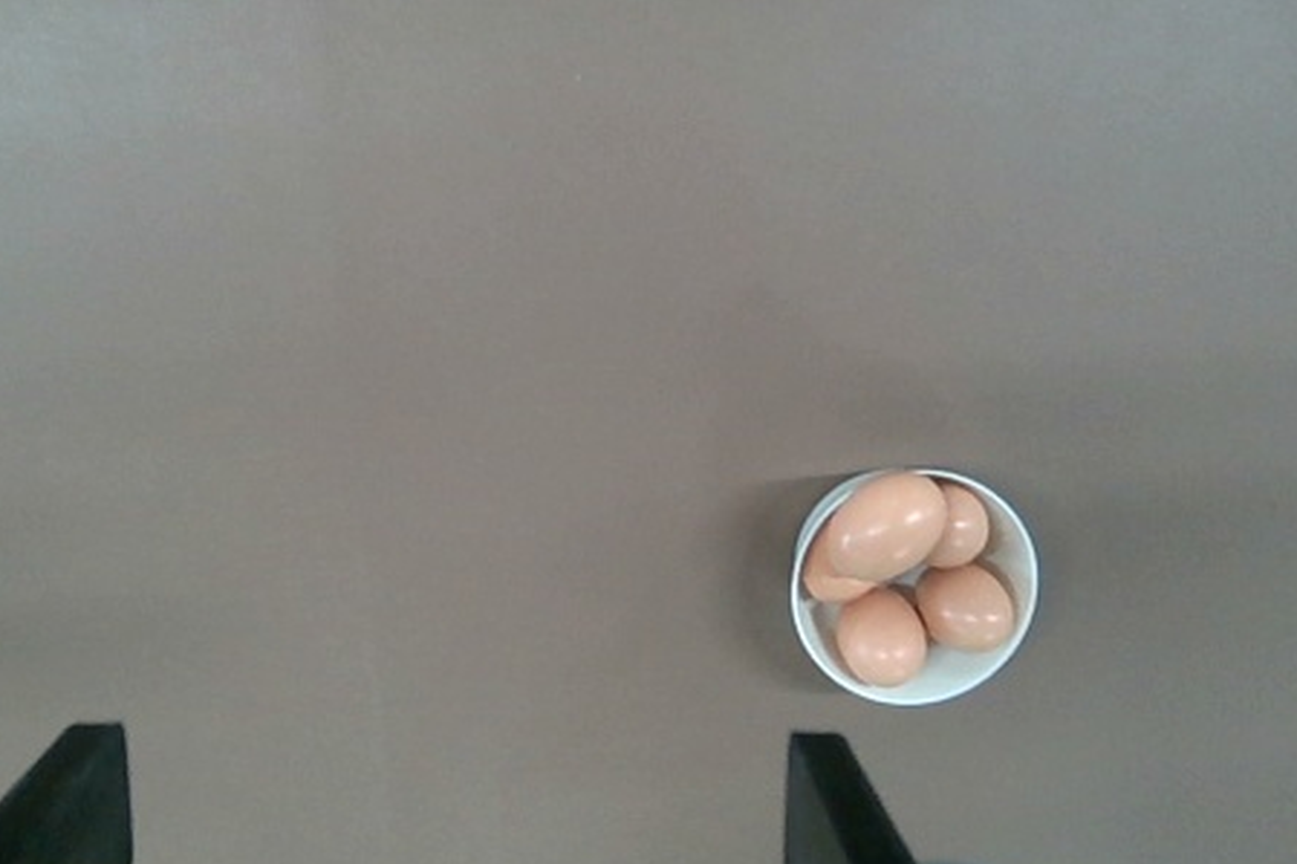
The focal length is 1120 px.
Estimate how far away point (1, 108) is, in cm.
54.7
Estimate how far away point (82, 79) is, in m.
0.544
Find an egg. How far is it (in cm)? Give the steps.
Location: (969, 611)
Edges: (921, 615), (1013, 602)
Span in pixels = sqrt((1013 - 921)**2 + (615 - 602)**2) = 93 px
Physical span ~ 4.3 cm
Depth = focal length * physical span / span in pixels = 1120 * 4.3 / 93 = 51.8 cm
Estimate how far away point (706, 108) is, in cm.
54.4
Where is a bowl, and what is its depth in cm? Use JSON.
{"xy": [948, 674], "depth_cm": 55.0}
